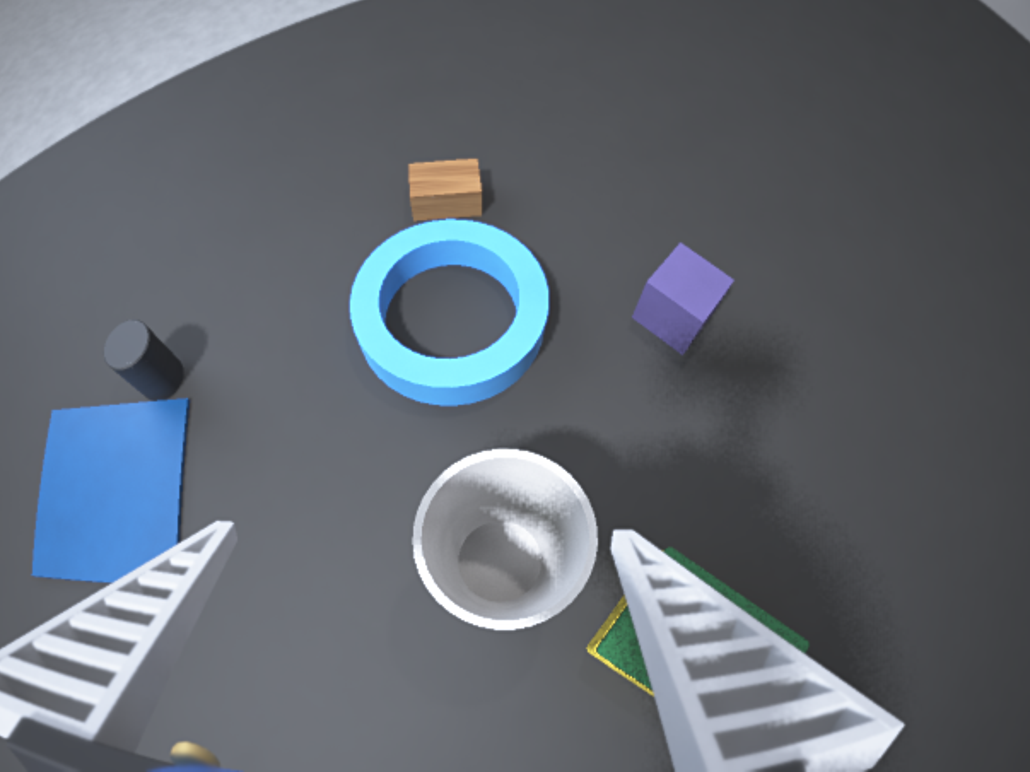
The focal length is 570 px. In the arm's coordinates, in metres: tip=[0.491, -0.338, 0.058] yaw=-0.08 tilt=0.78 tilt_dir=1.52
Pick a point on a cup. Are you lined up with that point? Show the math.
Cup: pixel (504, 538)
Spot straight below the gripper: (451, 584)
Error right in the image ~ 0.023 m
Error up in the image ~ 0.025 m
Image right, in the arm's axes = (cos(yaw), sin(yaw)) = (cos(-0.08), sin(-0.08)) = (0.997, -0.080)
Image up, in the arm's axes = (-sin(yaw), cos(yaw)) = (0.080, 0.997)
Move = error right * image right + error up * image up = 0.023 * (0.997, -0.080) + 0.025 * (0.080, 0.997) = (0.025, 0.023) m
New position = tip + move = (0.491, -0.338) + (0.025, 0.023) = (0.516, -0.315) m
Distance to move = sqrt(0.025**2 + 0.023**2) = 0.034 m
Lined up (within 0.02 m)? 0.034 >= 0.02, so no
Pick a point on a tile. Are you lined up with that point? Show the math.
Tile: pixel (110, 489)
Spot straight below the gripper: (451, 584)
Error right in the image ~ -0.201 m
Error up in the image ~ 0.039 m
Image right, in the arm's axes = (cos(yaw), sin(yaw)) = (cos(-0.08), sin(-0.08)) = (0.997, -0.080)
Image up, in the arm's axes = (-sin(yaw), cos(yaw)) = (0.080, 0.997)
Move = error right * image right + error up * image up = -0.201 * (0.997, -0.080) + 0.039 * (0.080, 0.997) = (-0.197, 0.055) m
New position = tip + move = (0.491, -0.338) + (-0.197, 0.055) = (0.294, -0.283) m
Distance to move = sqrt((-0.197)**2 + 0.055**2) = 0.205 m
Lined up (within 0.02 m)? 0.205 >= 0.02, so no
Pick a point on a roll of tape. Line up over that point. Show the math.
Roll of tape: pixel (443, 251)
Spot straight below the gripper: (451, 584)
Error right in the image ~ -0.011 m
Error up in the image ~ 0.187 m
Image right, in the arm's axes = (cos(yaw), sin(yaw)) = (cos(-0.08), sin(-0.08)) = (0.997, -0.080)
Image up, in the arm's axes = (-sin(yaw), cos(yaw)) = (0.080, 0.997)
Move = error right * image right + error up * image up = -0.011 * (0.997, -0.080) + 0.187 * (0.080, 0.997) = (0.004, 0.187) m
New position = tip + move = (0.491, -0.338) + (0.004, 0.187) = (0.495, -0.151) m
Distance to move = sqrt(0.004**2 + 0.187**2) = 0.187 m
Already lined up (within 0.02 m)? 0.187 >= 0.02, so no
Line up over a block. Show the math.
Block: pixel (444, 190)
Spot straight below the gripper: (451, 584)
Error right in the image ~ -0.010 m
Error up in the image ~ 0.228 m
Image right, in the arm's axes = (cos(yaw), sin(yaw)) = (cos(-0.08), sin(-0.08)) = (0.997, -0.080)
Image up, in the arm's axes = (-sin(yaw), cos(yaw)) = (0.080, 0.997)
Move = error right * image right + error up * image up = -0.010 * (0.997, -0.080) + 0.228 * (0.080, 0.997) = (0.008, 0.228) m
New position = tip + move = (0.491, -0.338) + (0.008, 0.228) = (0.499, -0.110) m
Distance to move = sqrt(0.008**2 + 0.228**2) = 0.228 m
Already lined up (within 0.02 m)? 0.228 >= 0.02, so no
